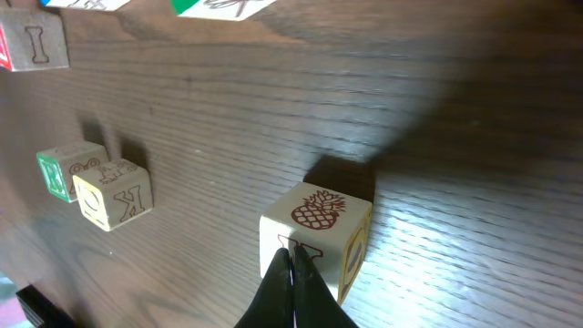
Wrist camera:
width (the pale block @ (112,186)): 43 millimetres.
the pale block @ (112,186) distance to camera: 166 millimetres.
